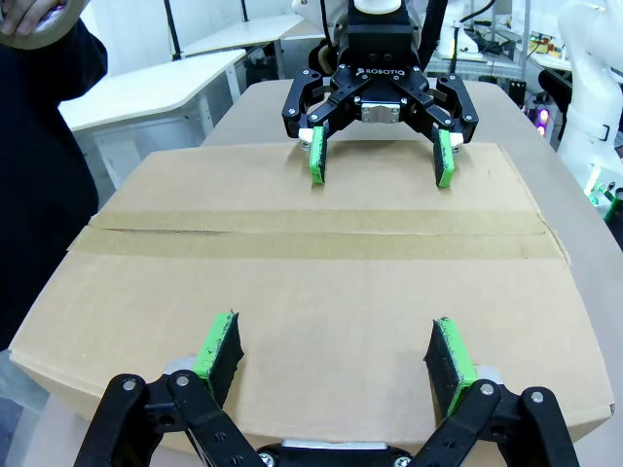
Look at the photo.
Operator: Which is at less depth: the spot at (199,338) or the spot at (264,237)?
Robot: the spot at (199,338)
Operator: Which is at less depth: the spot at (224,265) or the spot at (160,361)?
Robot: the spot at (160,361)
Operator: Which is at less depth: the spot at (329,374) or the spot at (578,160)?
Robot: the spot at (329,374)
